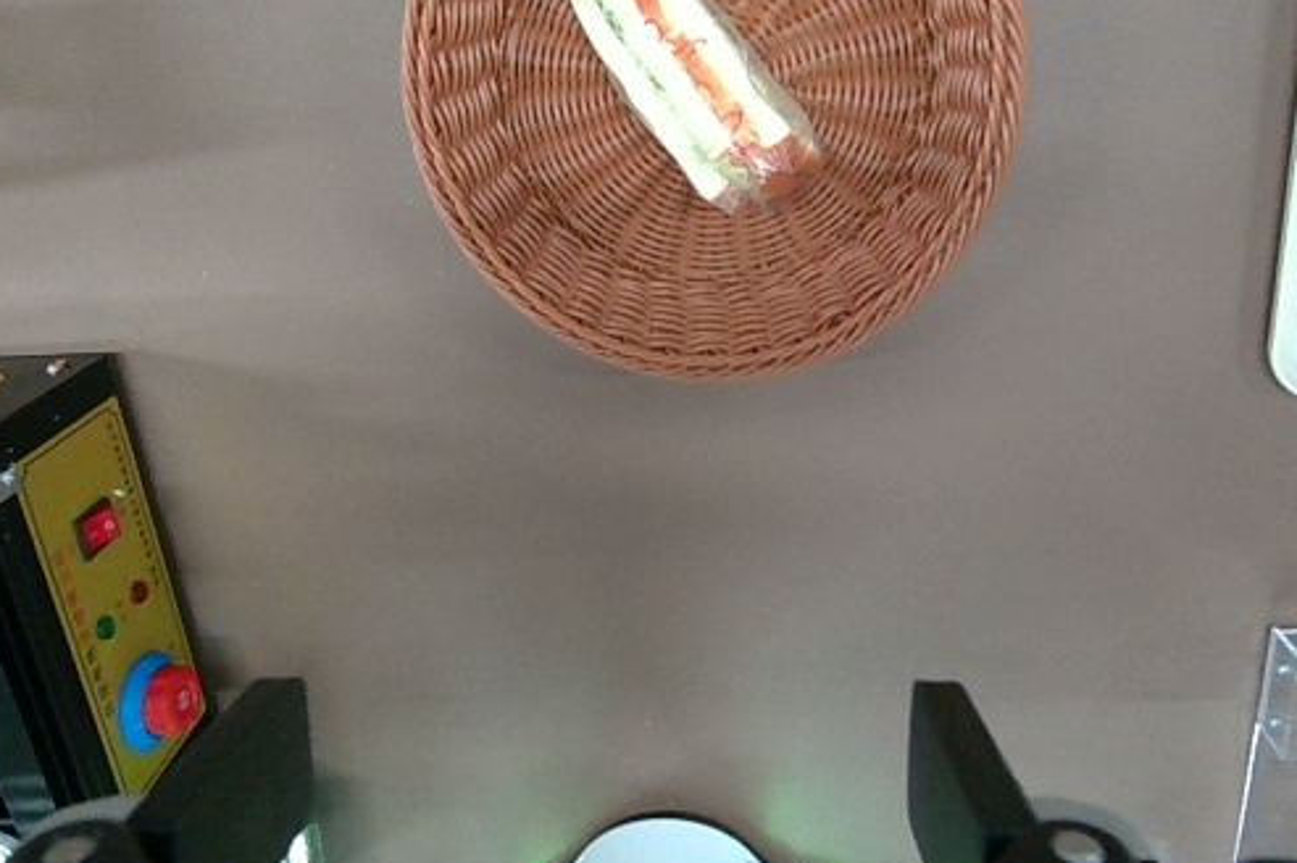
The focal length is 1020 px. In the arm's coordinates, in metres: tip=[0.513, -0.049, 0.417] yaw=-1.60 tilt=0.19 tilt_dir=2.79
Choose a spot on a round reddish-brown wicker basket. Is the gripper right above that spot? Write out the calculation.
Round reddish-brown wicker basket: at (530, 224)
Where the gripper would land: (710, 211)
Gap right in the image ≈ -0.095 m
Gap up in the image ≈ -0.005 m
Image right, in the arm's axes = (cos(yaw), sin(yaw)) = (cos(-1.60), sin(-1.60)) = (-0.029, -1.000)
Image up, in the arm's axes = (-sin(yaw), cos(yaw)) = (1.000, -0.029)
Move = gap right × image right + gap up × image up = -0.095 × (-0.029, -1.000) + (-0.005) × (1.000, -0.029) = (-0.002, 0.095) m
Target = tip + move = (0.513, -0.049) + (-0.002, 0.095) = (0.511, 0.046) m
Distance to move = √((-0.002)² + 0.095²) = 0.095 m
Lined up (within 0.02 m)? 0.095 ≥ 0.02, so no
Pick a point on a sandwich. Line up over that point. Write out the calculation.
Sandwich: at (693, 72)
Where the gripper would land: (710, 211)
Gap right in the image ≈ -0.003 m
Gap up in the image ≈ 0.077 m
Image right, in the arm's axes = (cos(yaw), sin(yaw)) = (cos(-1.60), sin(-1.60)) = (-0.029, -1.000)
Image up, in the arm's axes = (-sin(yaw), cos(yaw)) = (1.000, -0.029)
Move = gap right × image right + gap up × image up = -0.003 × (-0.029, -1.000) + 0.077 × (1.000, -0.029) = (0.077, 0.001) m
Target = tip + move = (0.513, -0.049) + (0.077, 0.001) = (0.590, -0.048) m
Distance to move = √(0.077² + 0.001²) = 0.077 m
Lined up already (within 0.02 m)? 0.077 ≥ 0.02, so no
